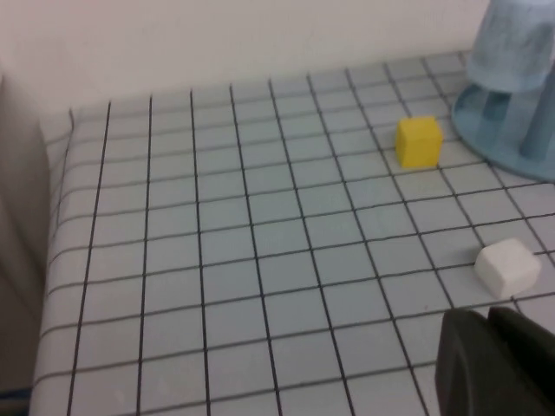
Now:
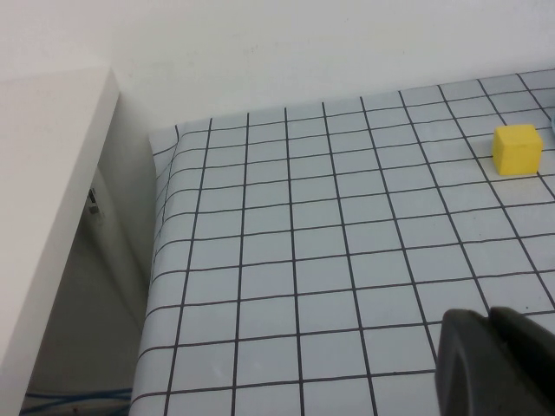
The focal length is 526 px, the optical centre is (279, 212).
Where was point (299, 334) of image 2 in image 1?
[206, 349]
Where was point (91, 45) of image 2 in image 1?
out of view
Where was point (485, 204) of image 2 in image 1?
[388, 200]
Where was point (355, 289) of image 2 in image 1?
[264, 296]
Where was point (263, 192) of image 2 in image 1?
[167, 190]
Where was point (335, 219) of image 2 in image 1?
[243, 219]
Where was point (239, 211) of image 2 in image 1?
[142, 212]
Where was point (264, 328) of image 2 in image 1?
[169, 345]
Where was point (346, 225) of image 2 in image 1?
[254, 225]
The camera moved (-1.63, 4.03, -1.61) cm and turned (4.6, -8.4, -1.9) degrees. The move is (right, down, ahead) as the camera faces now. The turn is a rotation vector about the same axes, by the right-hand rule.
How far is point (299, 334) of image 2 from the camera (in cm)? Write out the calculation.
Match in image 1: (206, 349)
Lens distortion: small
Corrected for the turn = (206, 349) rotated by (-4.6, 8.4, 1.9) degrees = (278, 392)
Shift in y = 392 − 334 = 58 px
Pixels from centre = 392 − 212 = 180 px
Depth = (focal length × move down − pixels from centre × move ahead) / shift = (526 × 4.03 − 180 × (-1.61)) / 58 = (2119.78 − (-289.8)) / 58 = 2409.58 / 58 = 41.5 cm
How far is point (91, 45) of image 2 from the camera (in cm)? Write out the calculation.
Match in image 1: out of view, so can't triangulate
Depth ≈ 64.5 cm
